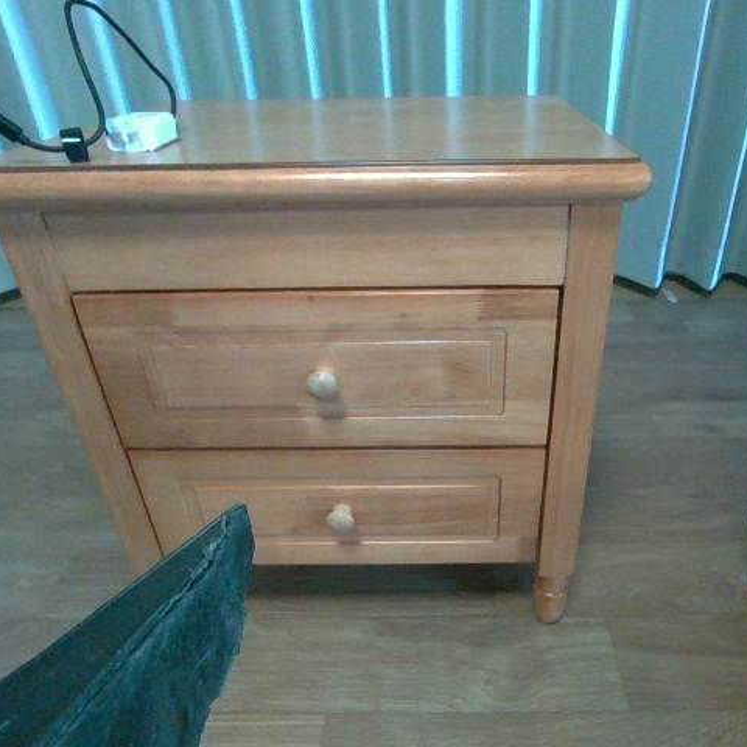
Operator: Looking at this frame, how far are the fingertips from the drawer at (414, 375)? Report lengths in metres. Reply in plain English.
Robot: Distance from the claw tips to the drawer is estimated at 0.40m.
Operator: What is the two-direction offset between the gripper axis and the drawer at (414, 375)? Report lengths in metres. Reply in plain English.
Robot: The alignment correction needed for the drawer at (414, 375) in the gripper frame is 0.03m left and 0.18m down.
